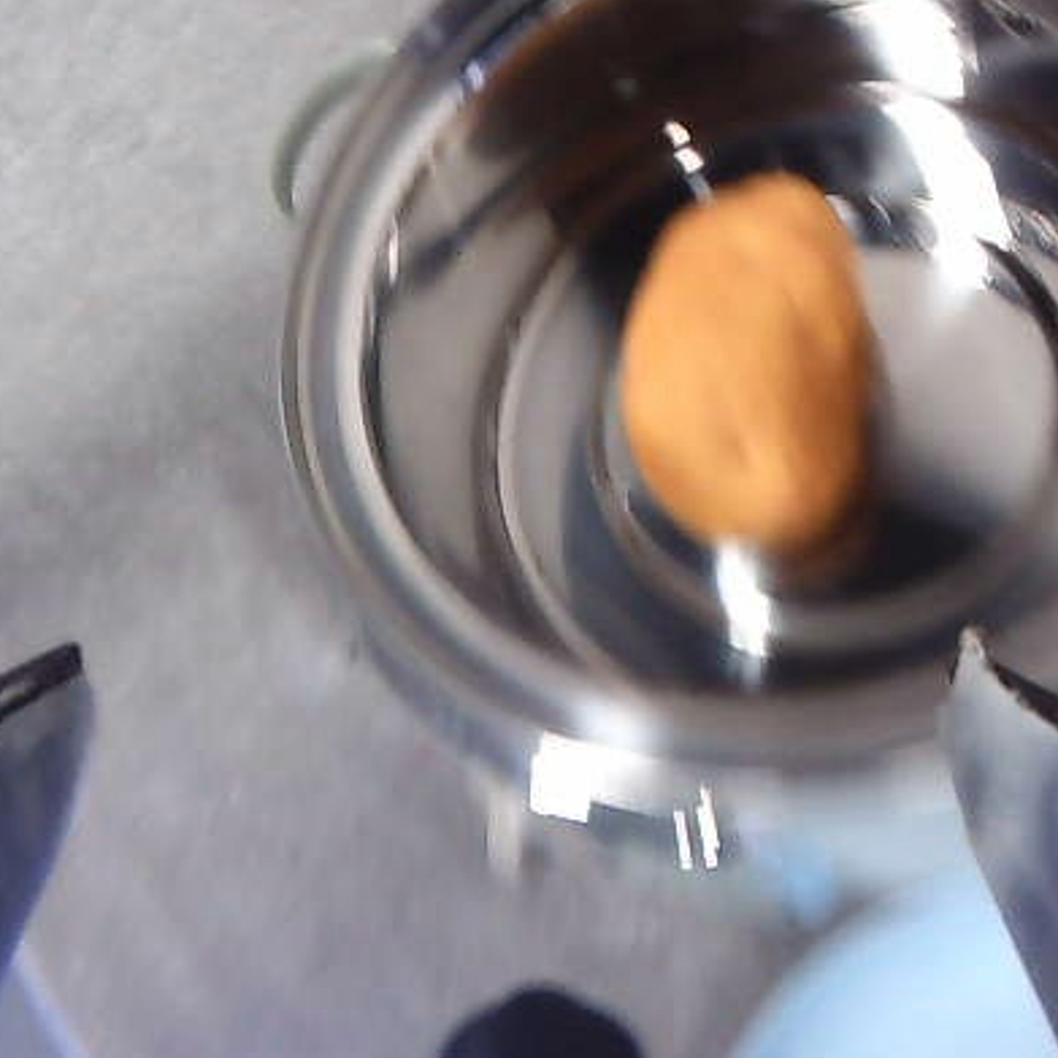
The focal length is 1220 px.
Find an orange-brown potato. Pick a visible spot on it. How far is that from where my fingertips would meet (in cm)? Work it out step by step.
Where the fingertips would meet: pixel (521, 677), depth ≈ 13.4 cm
Orange-brown potato: pixel (745, 366), depth ≈ 28.4 cm
Forward = object depth - fingertip depth = 28.4 - 13.4 = 15.0 cm
Right of the fingertips ≈ 5.2 cm
Down from the fingertips ≈ -4.4 cm
Straight-line distance = sqrt(forward^2 + right^2 + down^2) = sqrt(15.0^2 + 5.2^2 + (-4.4)^2) = 16.5 cm
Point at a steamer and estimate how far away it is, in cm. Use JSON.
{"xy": [366, 474], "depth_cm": 29.3}
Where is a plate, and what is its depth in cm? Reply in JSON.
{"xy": [907, 1016], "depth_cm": 30.5}
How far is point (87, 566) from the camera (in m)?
0.477
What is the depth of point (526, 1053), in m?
0.335
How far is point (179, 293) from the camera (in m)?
0.517
